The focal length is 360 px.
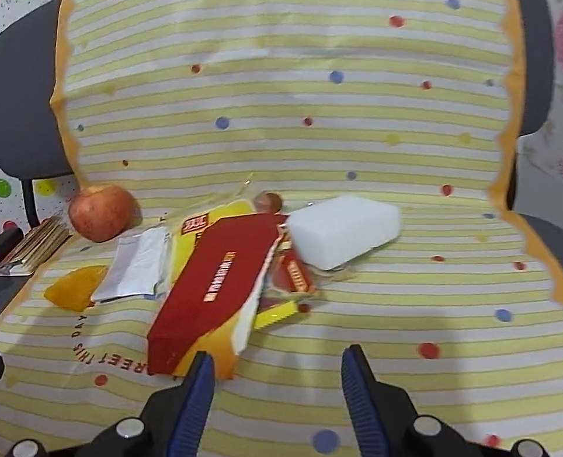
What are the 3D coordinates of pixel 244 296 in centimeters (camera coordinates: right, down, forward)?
(-2.4, 4.4, 23.0)

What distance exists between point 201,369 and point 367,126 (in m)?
0.348

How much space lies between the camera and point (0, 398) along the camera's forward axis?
202 millimetres

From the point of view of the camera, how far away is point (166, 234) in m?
0.365

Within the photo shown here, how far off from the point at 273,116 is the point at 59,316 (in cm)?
30.4

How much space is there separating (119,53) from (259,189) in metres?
0.246

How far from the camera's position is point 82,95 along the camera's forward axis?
38.3 cm

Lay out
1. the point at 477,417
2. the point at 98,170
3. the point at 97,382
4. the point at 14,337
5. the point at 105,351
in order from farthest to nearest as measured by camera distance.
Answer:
1. the point at 98,170
2. the point at 14,337
3. the point at 105,351
4. the point at 97,382
5. the point at 477,417

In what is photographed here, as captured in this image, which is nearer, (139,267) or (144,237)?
(139,267)

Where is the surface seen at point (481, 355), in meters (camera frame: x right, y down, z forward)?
(0.140, 0.084, 0.211)

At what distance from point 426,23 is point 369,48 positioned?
0.248 ft

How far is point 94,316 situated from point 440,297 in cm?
29.3

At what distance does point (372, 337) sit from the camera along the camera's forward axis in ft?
0.782

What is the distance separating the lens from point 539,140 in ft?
1.887

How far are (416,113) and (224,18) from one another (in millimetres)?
236

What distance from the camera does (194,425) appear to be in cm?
8.4

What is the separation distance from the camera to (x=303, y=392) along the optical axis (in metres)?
0.201

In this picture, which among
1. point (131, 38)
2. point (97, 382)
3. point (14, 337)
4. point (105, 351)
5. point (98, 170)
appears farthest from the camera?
point (98, 170)

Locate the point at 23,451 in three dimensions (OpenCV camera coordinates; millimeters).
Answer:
(-59, 48, 54)

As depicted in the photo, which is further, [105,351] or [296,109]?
[296,109]

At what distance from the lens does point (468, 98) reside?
1.164ft

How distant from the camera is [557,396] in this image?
0.544 ft

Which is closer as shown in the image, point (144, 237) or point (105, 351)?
point (105, 351)
